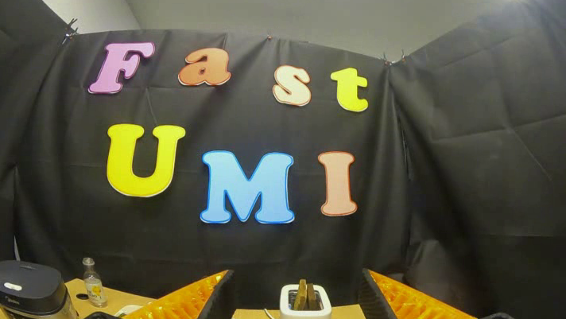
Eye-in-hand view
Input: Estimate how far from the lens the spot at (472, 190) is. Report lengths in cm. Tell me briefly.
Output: The spot at (472, 190) sits 68.2 cm from the camera.
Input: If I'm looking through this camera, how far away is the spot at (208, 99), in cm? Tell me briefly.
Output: The distance between the lens and the spot at (208, 99) is 105.2 cm.
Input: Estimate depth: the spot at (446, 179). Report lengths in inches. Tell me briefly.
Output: Relative to the camera, the spot at (446, 179) sits at a depth of 32.1 in.
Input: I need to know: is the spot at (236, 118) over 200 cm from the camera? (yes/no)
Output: no
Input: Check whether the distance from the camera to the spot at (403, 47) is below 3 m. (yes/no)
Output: yes
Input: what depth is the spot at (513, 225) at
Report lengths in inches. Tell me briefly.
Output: The depth of the spot at (513, 225) is 19.5 in.
